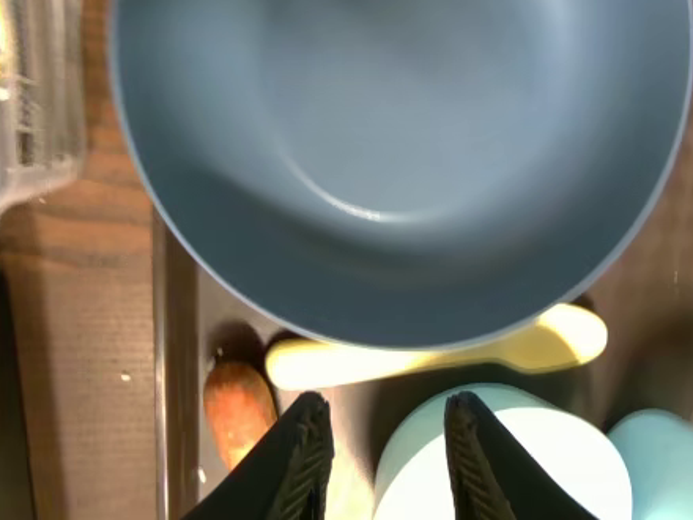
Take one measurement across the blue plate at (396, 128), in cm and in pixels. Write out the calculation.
Physical size ≈ 18.8 cm
Edge pixels: (139, 170), (668, 170)
Size in pixels = 668 - 139 = 529 px
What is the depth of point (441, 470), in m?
0.203
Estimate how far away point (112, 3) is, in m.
0.148
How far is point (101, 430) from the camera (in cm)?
22.5
